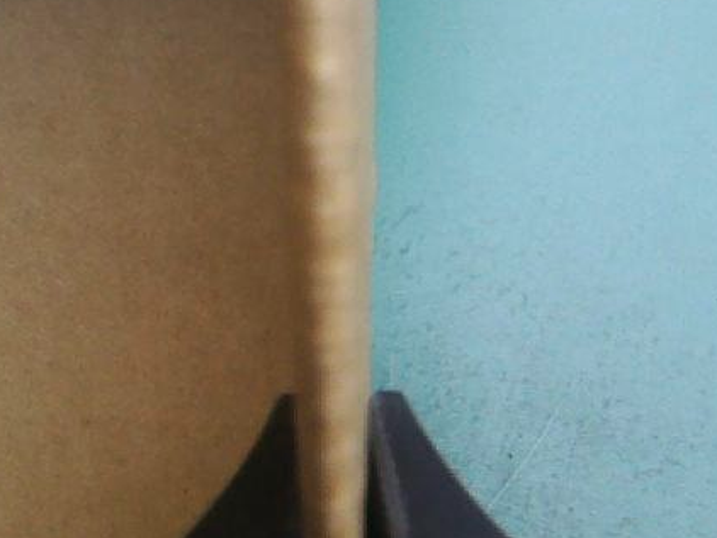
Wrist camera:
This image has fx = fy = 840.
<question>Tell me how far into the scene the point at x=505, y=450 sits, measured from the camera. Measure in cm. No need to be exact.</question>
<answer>37 cm.</answer>
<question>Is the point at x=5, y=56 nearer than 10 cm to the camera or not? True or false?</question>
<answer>False.</answer>
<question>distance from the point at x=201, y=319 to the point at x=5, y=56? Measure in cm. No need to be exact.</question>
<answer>6 cm.</answer>
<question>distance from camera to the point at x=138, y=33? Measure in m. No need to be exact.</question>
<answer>0.16 m.</answer>
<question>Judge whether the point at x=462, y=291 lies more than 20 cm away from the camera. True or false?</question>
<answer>True.</answer>
